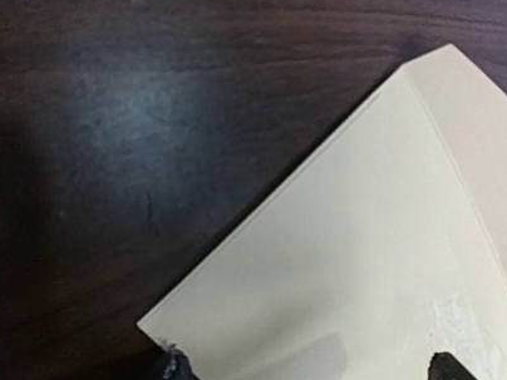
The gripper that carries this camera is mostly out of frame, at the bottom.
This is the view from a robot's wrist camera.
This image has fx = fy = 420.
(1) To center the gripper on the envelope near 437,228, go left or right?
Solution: right
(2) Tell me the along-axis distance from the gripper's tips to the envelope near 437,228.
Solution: 2.3 in
